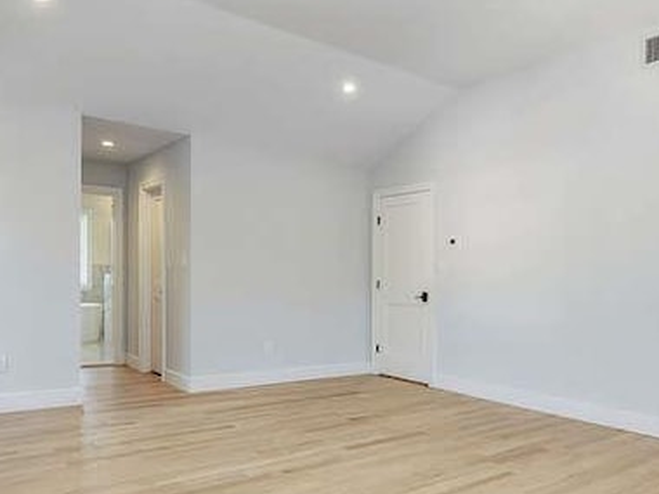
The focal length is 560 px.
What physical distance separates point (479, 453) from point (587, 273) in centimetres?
181

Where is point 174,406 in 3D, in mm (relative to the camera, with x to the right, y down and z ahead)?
(-1299, 1338, 4547)

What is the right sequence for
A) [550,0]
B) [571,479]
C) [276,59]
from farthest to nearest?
1. [276,59]
2. [550,0]
3. [571,479]

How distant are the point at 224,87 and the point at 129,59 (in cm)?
81

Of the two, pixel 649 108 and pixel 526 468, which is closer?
pixel 526 468

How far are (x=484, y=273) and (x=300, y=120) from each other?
2.25 metres

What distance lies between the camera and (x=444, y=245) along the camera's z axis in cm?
555

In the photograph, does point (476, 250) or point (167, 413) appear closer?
point (167, 413)

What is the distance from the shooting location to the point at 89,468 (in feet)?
9.76

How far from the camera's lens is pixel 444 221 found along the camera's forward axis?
18.3 feet

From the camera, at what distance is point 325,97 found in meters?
5.28

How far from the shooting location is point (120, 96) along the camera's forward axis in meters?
4.70

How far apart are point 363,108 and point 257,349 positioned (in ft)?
8.44

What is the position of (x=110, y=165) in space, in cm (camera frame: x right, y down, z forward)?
(-264, -95, 682)

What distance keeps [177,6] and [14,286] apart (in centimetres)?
246

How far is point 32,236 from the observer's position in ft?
14.7

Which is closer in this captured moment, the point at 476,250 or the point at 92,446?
the point at 92,446

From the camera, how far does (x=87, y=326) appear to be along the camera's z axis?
865 cm

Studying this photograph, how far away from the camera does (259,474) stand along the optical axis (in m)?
2.94

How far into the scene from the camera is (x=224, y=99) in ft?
16.4

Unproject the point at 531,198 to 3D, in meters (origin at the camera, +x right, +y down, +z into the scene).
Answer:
(1.70, -0.39, 4.84)

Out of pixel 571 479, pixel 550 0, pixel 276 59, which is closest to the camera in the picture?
pixel 571 479

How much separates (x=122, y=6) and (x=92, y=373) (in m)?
4.00
